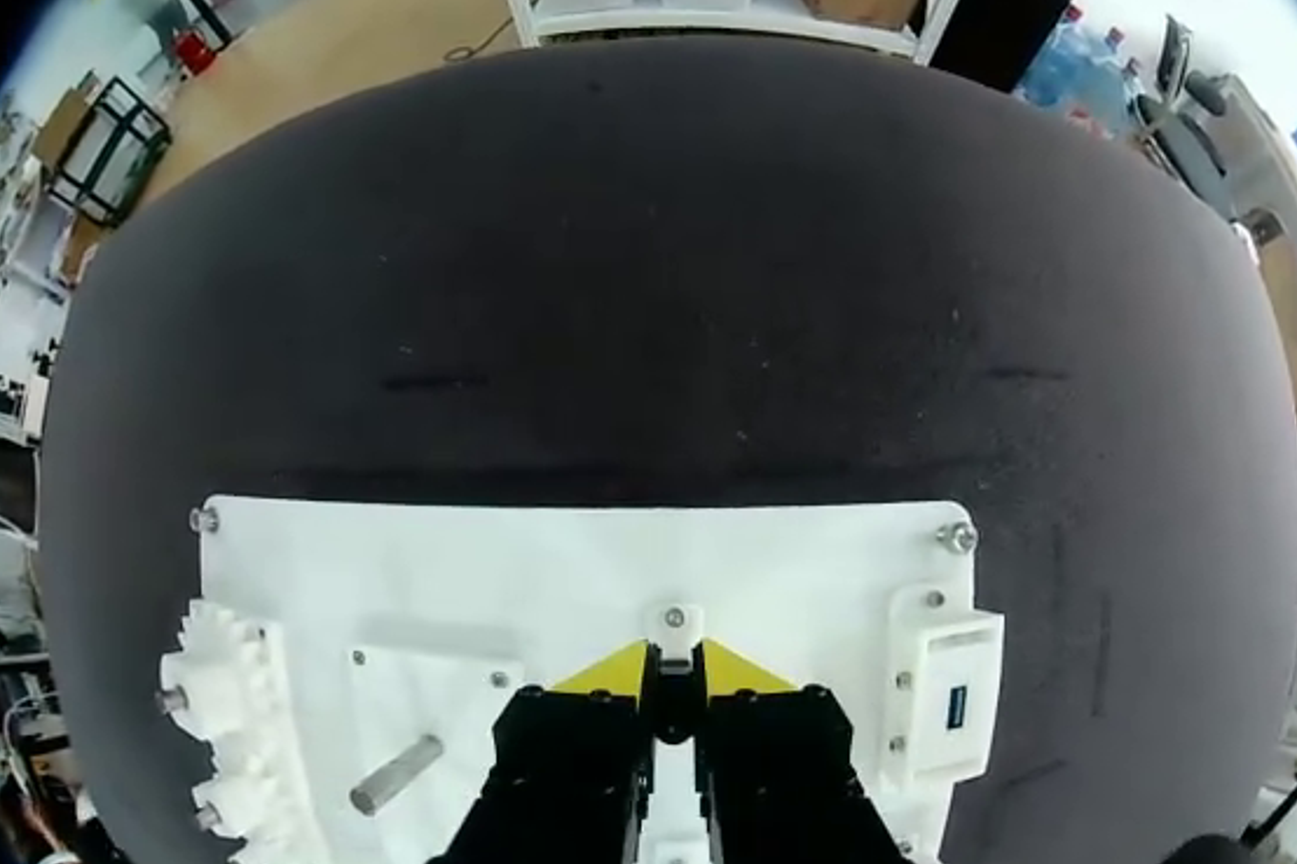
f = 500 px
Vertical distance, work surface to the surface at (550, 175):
0.0 in
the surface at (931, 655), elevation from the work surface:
1.1 in
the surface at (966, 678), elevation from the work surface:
1.1 in
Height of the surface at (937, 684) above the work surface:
1.1 in
